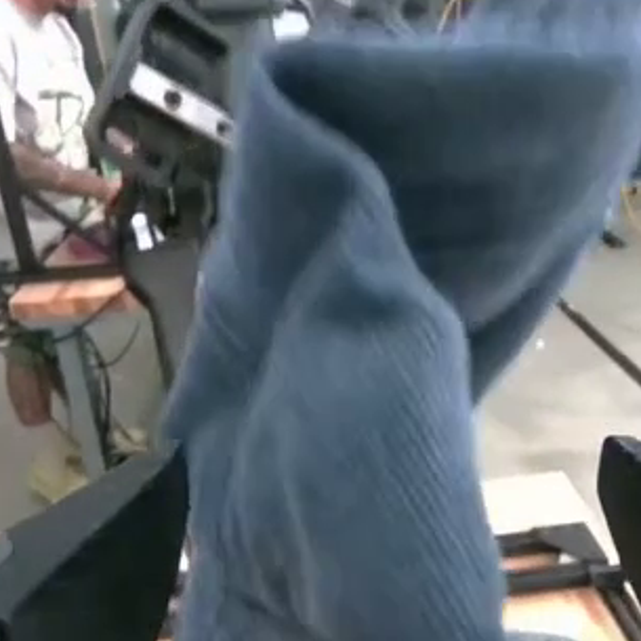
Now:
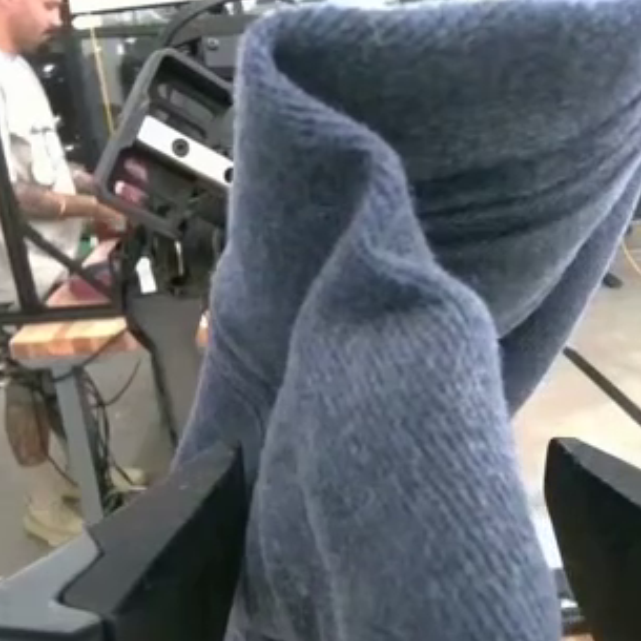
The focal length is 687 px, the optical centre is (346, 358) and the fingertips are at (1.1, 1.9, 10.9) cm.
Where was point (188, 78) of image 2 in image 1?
[181, 27]
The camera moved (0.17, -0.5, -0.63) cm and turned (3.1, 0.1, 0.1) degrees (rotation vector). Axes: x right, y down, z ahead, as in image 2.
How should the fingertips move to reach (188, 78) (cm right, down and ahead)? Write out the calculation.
In image 1: (181, 27)
Lens distortion: small
With the camera's turn undone = (181, 27) rotated by (-3.1, -0.1, -0.1) degrees = (183, 72)
Parallax in y = 72 - 78 = -6 px, too small to triangulate
Depth ≈ 24.4 cm
Right of the camera = (x - centre x) × depth / focal length = (188 - 346) × 24.4 / 687 = -5.6 cm
Down from the camera = (y - centre y) × depth / focal length = (78 - 358) × 24.4 / 687 = -9.9 cm
From the fingertips = (right, down, depth) - fingertips = (-5.6, -9.9, 24.4) - (1.1, 1.9, 10.9) = (-6.7, -11.8, 13.5) cm
Between the fingers? no
